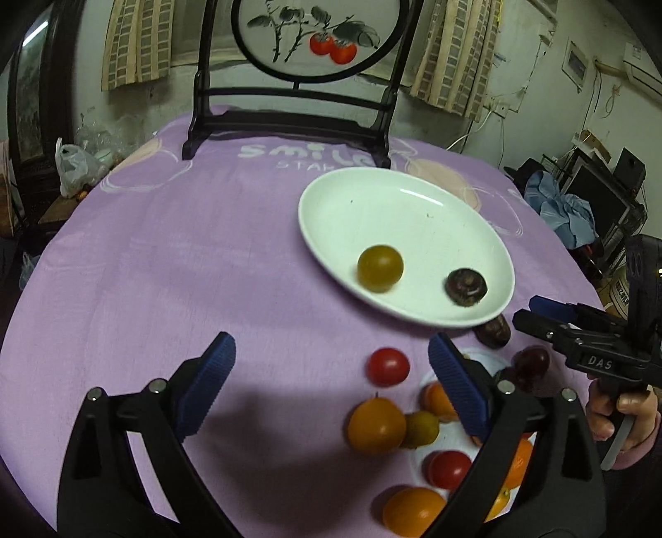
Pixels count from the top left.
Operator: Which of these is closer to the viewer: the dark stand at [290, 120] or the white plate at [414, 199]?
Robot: white plate
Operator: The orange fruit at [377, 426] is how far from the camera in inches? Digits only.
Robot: 4.8
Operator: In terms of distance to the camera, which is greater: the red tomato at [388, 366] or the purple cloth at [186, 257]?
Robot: purple cloth
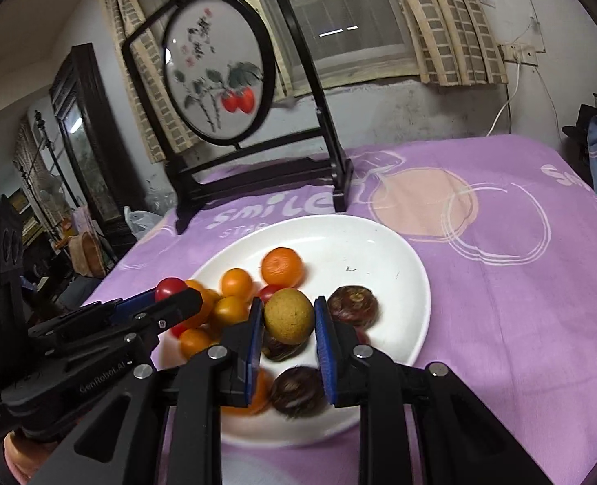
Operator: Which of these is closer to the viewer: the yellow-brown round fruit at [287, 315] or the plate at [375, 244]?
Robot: yellow-brown round fruit
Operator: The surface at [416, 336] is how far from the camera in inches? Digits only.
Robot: 5.7
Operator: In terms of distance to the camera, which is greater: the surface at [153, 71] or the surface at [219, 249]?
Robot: surface at [153, 71]
